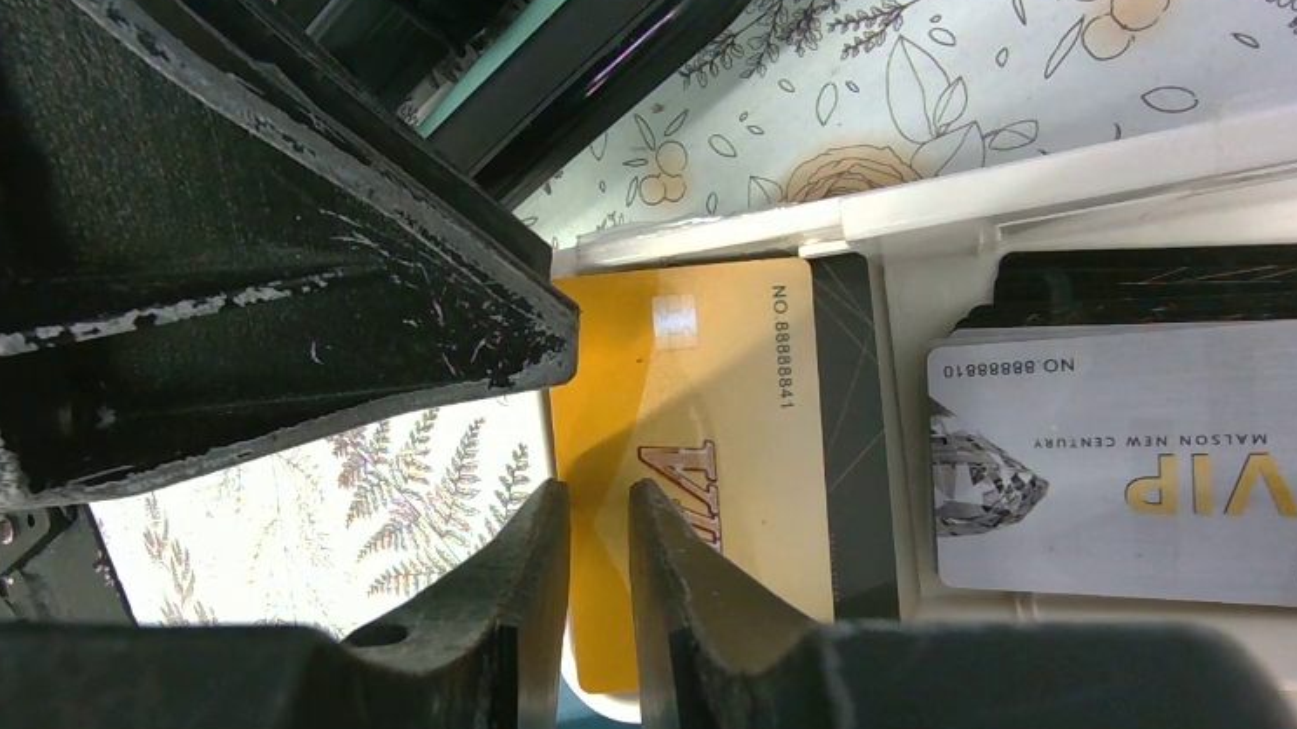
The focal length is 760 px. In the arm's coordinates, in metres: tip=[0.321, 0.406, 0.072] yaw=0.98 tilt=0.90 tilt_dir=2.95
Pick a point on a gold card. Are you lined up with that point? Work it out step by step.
Gold card: at (689, 401)
Spot straight below the gripper: (603, 491)
Offset right in the image ≈ 0.016 m
Offset up in the image ≈ 0.018 m
Image right, in the arm's axes = (cos(yaw), sin(yaw)) = (cos(0.98), sin(0.98)) = (0.557, 0.830)
Image up, in the arm's axes = (-sin(yaw), cos(yaw)) = (-0.830, 0.557)
Move = offset right × image right + offset up × image up = 0.016 × (0.557, 0.830) + 0.018 × (-0.830, 0.557) = (-0.006, 0.023) m
New position = tip + move = (0.321, 0.406) + (-0.006, 0.023) = (0.315, 0.429) m
Length of the move = √((-0.006)² + 0.023²) = 0.024 m
Lined up (within 0.02 m)? 0.024 ≥ 0.02, so no
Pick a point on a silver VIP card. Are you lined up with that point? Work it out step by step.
Silver VIP card: at (1130, 443)
Spot straight below the gripper: (603, 491)
Offset right in the image ≈ 0.095 m
Offset up in the image ≈ 0.009 m
Image right, in the arm's axes = (cos(yaw), sin(yaw)) = (cos(0.98), sin(0.98)) = (0.557, 0.830)
Image up, in the arm's axes = (-sin(yaw), cos(yaw)) = (-0.830, 0.557)
Move = offset right × image right + offset up × image up = 0.095 × (0.557, 0.830) + 0.009 × (-0.830, 0.557) = (0.045, 0.084) m
New position = tip + move = (0.321, 0.406) + (0.045, 0.084) = (0.366, 0.490) m
Length of the move = √(0.045² + 0.084²) = 0.095 m
Lined up (within 0.02 m)? 0.095 ≥ 0.02, so no
